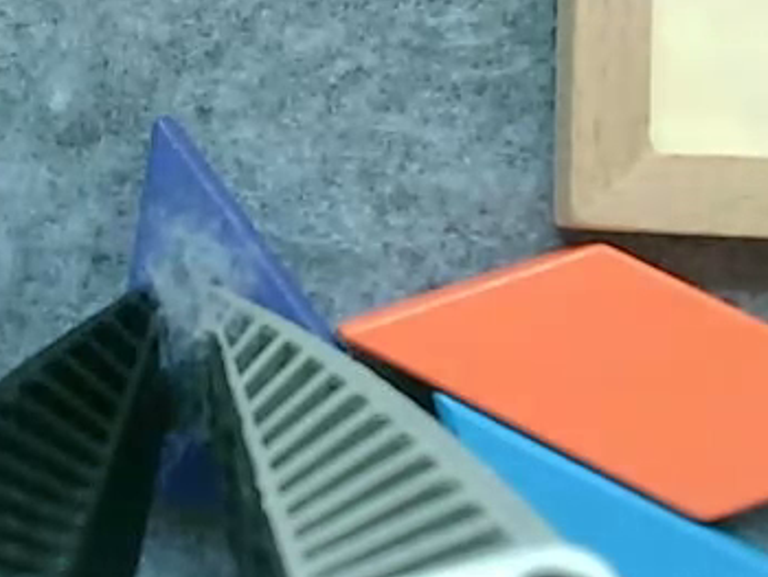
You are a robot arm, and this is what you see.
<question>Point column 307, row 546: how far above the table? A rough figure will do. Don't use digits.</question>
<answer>forty-seven millimetres</answer>
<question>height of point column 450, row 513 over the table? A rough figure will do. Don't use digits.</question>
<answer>forty-four millimetres</answer>
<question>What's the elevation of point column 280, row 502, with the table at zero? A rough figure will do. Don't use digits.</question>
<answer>forty-two millimetres</answer>
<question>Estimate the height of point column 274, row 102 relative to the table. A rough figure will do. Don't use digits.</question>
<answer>zero millimetres</answer>
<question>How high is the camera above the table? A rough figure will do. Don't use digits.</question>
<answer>one hundred thirty-one millimetres</answer>
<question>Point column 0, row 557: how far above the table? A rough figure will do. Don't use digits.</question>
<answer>forty-eight millimetres</answer>
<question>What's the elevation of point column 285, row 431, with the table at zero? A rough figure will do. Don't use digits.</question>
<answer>thirty-three millimetres</answer>
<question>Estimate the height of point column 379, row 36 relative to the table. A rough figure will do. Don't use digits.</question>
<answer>zero millimetres</answer>
